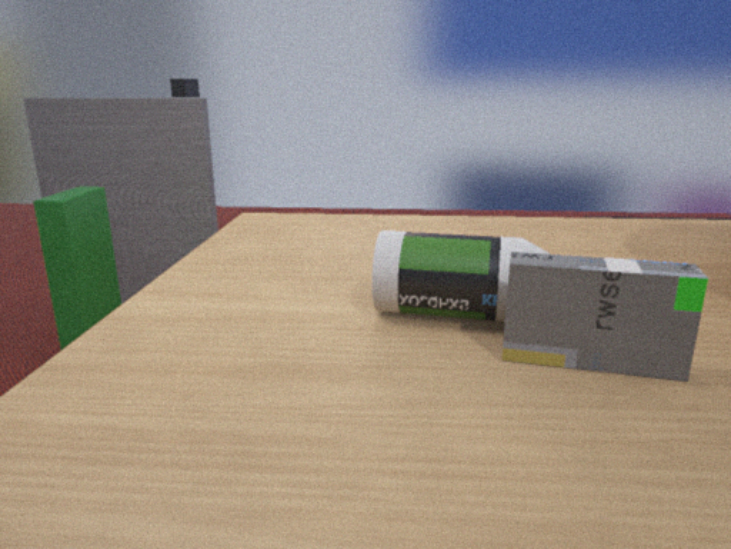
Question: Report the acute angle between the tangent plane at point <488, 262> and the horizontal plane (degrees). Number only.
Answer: 50

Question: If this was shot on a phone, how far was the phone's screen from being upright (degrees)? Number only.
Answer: 18

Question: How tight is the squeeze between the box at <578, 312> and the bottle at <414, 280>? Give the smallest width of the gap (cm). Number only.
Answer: 1.3

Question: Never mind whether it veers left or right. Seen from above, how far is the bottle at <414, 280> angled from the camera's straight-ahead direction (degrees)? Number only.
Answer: 77

